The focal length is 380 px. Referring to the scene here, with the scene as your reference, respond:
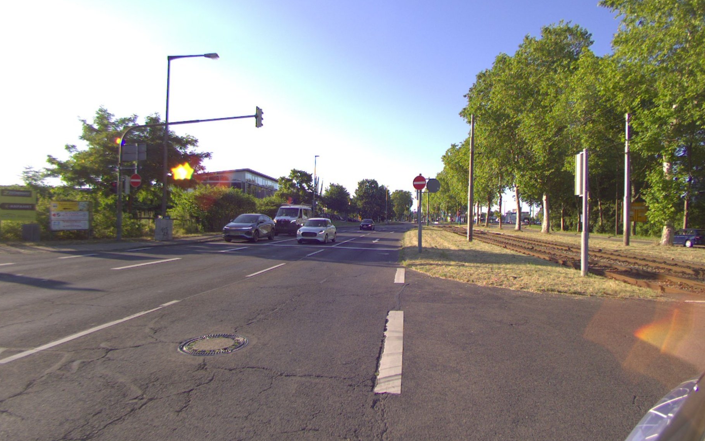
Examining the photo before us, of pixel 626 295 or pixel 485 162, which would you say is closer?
pixel 626 295

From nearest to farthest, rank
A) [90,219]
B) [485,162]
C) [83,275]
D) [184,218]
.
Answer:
[83,275] < [90,219] < [184,218] < [485,162]

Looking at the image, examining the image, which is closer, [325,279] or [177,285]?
[177,285]

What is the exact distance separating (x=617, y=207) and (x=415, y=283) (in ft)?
246

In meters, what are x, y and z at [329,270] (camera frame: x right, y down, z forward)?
(-0.65, 1.37, 10.90)

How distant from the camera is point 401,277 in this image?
9816mm

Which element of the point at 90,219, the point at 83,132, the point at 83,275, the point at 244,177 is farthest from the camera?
the point at 244,177

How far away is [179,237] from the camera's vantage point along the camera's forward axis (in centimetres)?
2225

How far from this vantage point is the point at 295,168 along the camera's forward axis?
5741cm

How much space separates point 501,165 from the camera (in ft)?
176

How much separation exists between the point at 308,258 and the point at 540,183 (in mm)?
33664

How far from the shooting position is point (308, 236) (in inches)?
863

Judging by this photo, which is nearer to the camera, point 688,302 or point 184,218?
point 688,302

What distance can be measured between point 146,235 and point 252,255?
11.6m

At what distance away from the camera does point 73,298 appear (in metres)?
6.55

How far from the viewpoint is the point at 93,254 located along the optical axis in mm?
13705

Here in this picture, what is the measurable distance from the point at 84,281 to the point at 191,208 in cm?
2271

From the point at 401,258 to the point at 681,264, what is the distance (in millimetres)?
10900

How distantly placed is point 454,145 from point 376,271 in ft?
236

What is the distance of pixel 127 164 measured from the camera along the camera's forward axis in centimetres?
2014

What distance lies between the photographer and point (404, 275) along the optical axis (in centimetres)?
1033

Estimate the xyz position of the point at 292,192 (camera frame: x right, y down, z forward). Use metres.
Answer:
(-8.71, -3.92, 55.92)

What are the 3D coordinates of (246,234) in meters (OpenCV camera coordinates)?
(-6.07, 0.78, 21.95)
